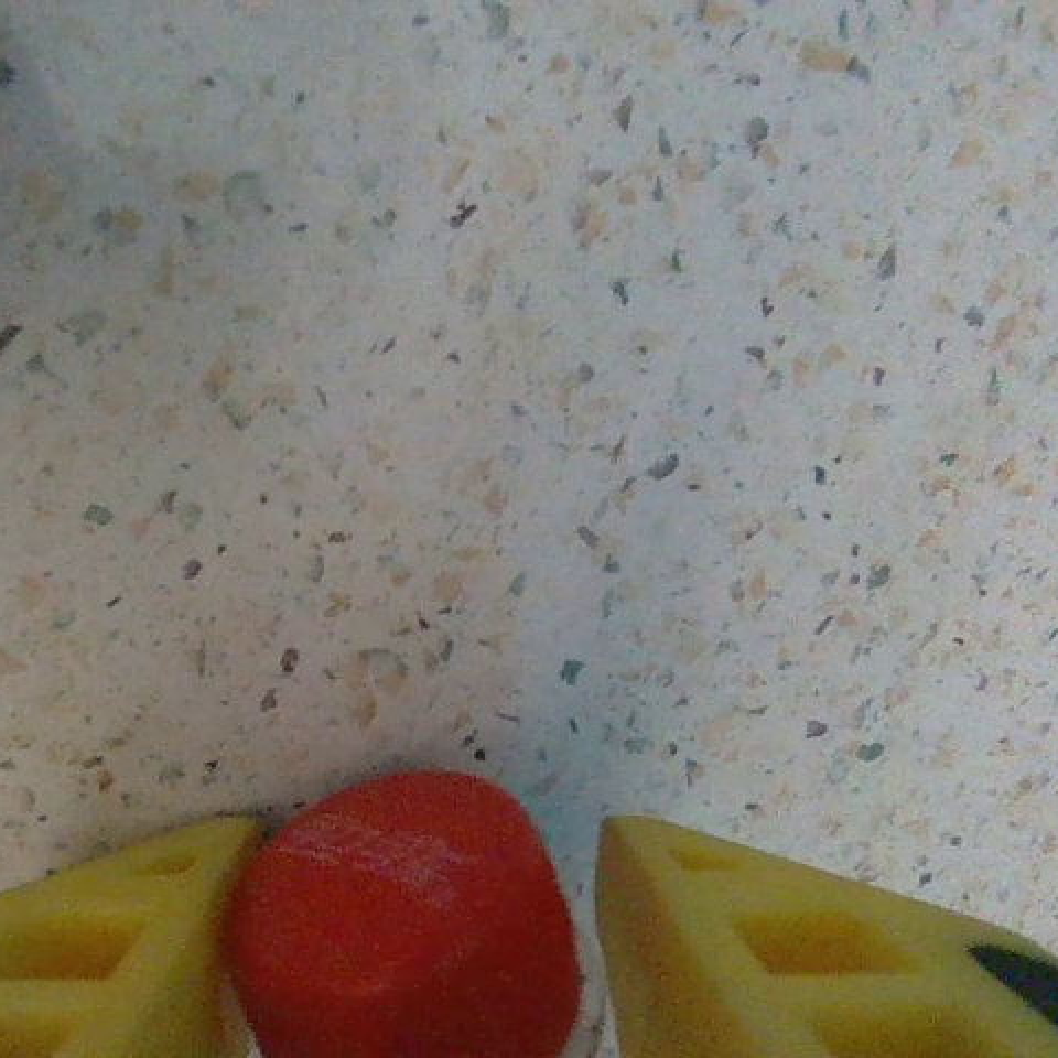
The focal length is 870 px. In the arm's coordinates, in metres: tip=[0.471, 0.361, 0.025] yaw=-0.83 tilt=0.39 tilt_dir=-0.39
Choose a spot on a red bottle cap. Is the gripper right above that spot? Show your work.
Red bottle cap: at (402, 920)
Where the gripper would land: (430, 858)
Error right in the picture ≈ -0.010 m
Error up in the picture ≈ 0.012 m, after correcting for the viewing angle (in raw pixels, the point is below the landing spot)
Picture right, in the arm's axes = (cos(yaw), sin(yaw)) = (cos(-0.83), sin(-0.83)) = (0.675, -0.738)
Picture up, in the arm's axes = (-sin(yaw), cos(yaw)) = (0.738, 0.675)
Move = error right * picture right + error up * picture up = -0.010 * (0.675, -0.738) + 0.012 * (0.738, 0.675) = (0.002, 0.015) m
Target = tip + move = (0.471, 0.361) + (0.002, 0.015) = (0.473, 0.376) m
Distance to move = sqrt(0.002^2 + 0.015^2) = 0.015 m
Lined up (within 0.02 m)? 0.015 < 0.02, so yes
